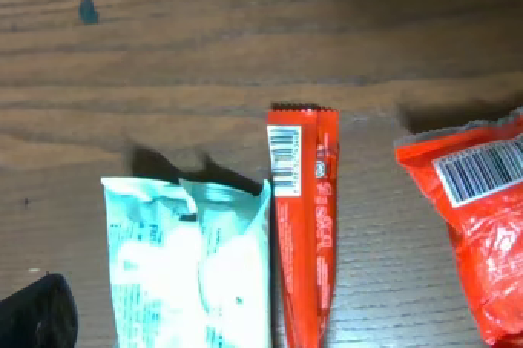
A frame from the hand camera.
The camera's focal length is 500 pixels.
Gripper needs to go left or right to reach the pale green packet seen at <186, 227>?

left

Q: lateral offset of the red packet seen at <302, 129> from the end effector's fingertips. Give it in inches.

0.2 inches to the left

How far ahead of the fingertips, along the gripper's axis, is the red packet seen at <302, 129> (inches)?

5.4 inches

